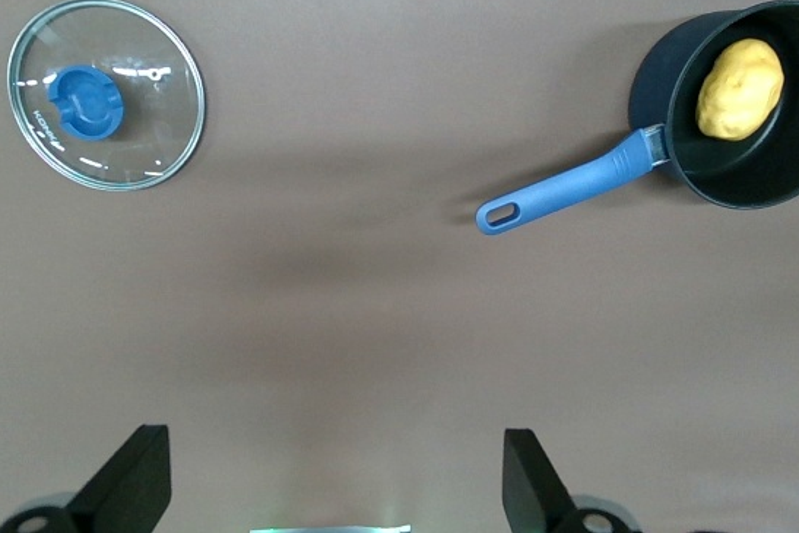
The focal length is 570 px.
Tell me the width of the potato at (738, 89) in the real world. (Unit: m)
around 0.067 metres

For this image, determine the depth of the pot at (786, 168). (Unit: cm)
around 51.8 centimetres

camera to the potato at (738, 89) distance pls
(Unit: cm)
around 48.9 centimetres

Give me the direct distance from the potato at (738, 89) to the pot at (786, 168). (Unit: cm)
around 9.6 centimetres

